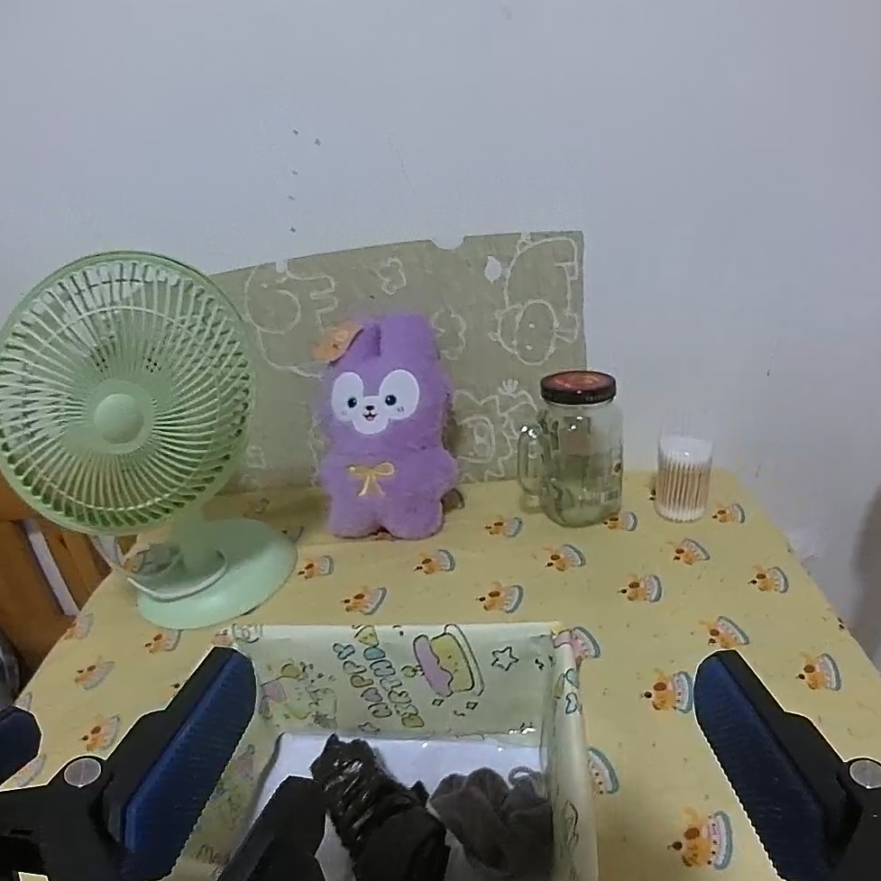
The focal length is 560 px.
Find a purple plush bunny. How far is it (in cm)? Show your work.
Pixel: (389, 432)
Endpoints: (388, 316), (388, 535)
Size in pixels = 535 − 316 = 219 px
Physical size ≈ 22.4 cm
Depth = focal length × physical size / size in pixels = 560 × 22.4 / 219 = 57.3 cm
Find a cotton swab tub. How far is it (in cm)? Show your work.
Pixel: (683, 479)
Endpoints: (678, 521), (687, 436)
Size in pixels = √((687 − 678)² + (521 − 436)²) = 85 px
Physical size ≈ 8.6 cm
Depth = focal length × physical size / size in pixels = 560 × 8.6 / 85 = 56.7 cm
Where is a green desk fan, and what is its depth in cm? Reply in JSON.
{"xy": [126, 432], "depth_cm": 32.5}
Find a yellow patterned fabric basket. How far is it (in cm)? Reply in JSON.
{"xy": [573, 747], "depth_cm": 20.9}
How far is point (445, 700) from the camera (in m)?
0.29
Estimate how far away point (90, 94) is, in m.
0.41
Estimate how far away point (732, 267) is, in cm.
53.5
